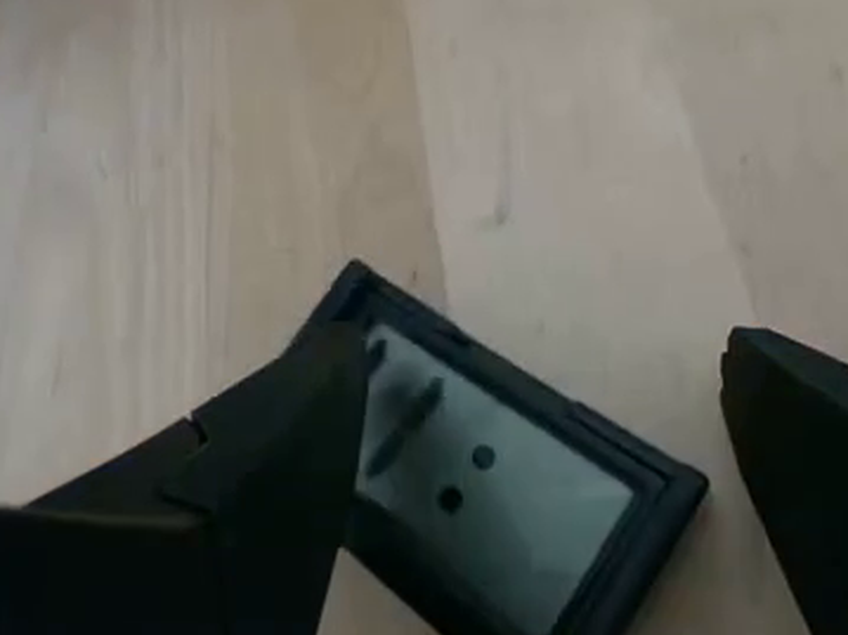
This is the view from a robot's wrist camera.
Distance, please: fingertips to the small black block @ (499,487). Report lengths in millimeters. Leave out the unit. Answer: 20
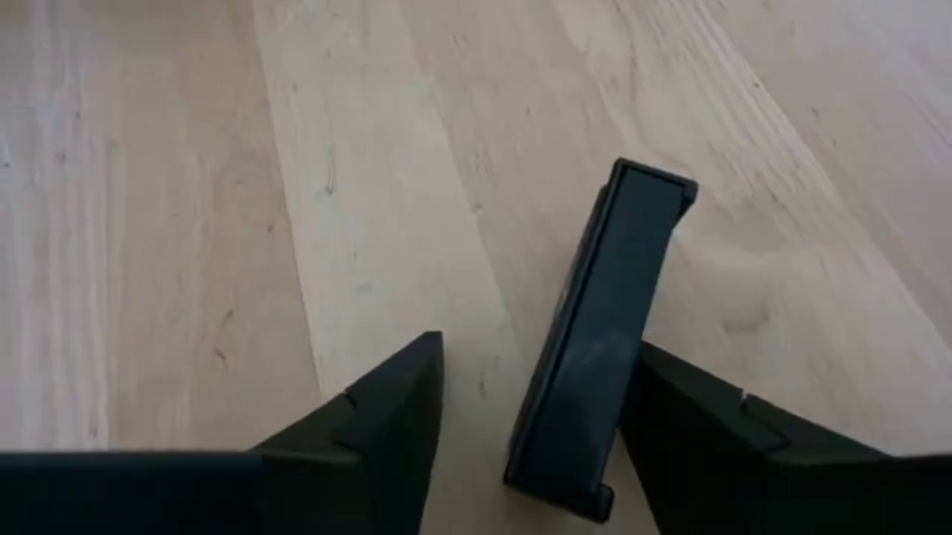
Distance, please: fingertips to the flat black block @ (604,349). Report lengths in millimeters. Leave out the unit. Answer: 32
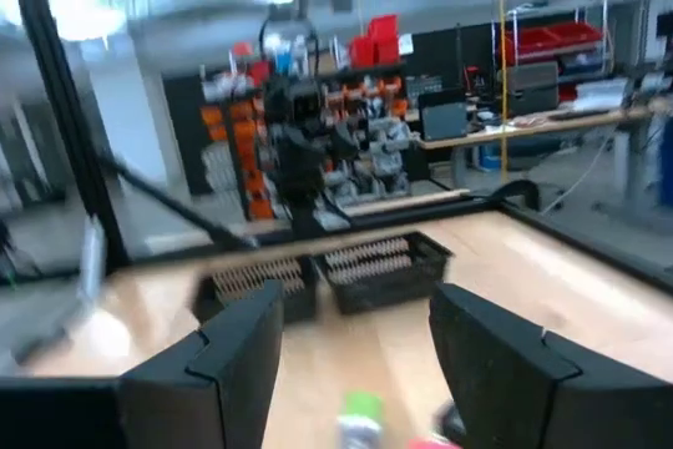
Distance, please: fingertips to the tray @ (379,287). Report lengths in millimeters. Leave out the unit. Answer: 356
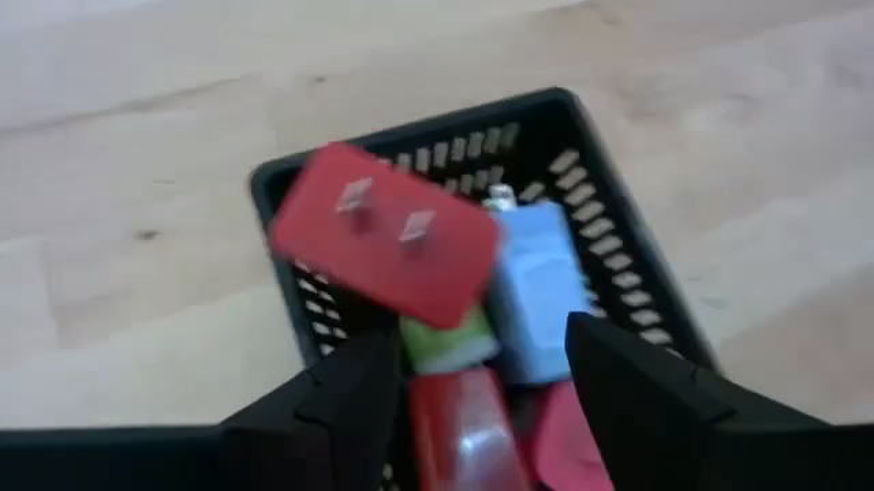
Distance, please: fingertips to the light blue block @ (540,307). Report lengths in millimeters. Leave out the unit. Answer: 38
